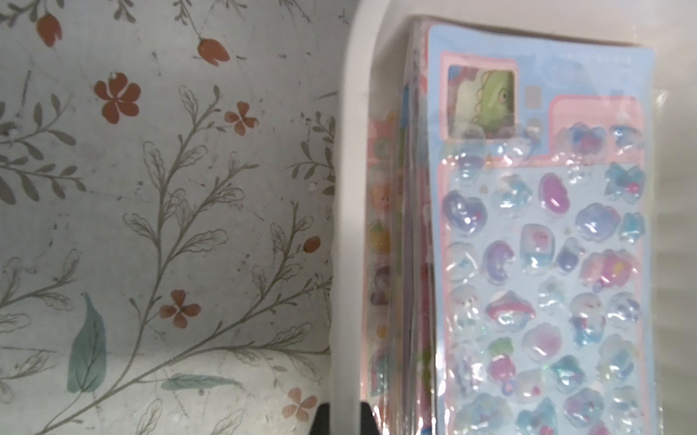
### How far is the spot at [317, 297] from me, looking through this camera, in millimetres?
137 millimetres or so.

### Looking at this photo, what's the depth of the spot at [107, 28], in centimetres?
It's about 12.3 centimetres away.

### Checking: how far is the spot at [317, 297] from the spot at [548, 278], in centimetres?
~8.5 centimetres

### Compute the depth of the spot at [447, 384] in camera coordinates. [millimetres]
Depth: 101 millimetres.

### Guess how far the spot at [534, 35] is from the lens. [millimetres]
It's about 109 millimetres away.

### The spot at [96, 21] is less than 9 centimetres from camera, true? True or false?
False

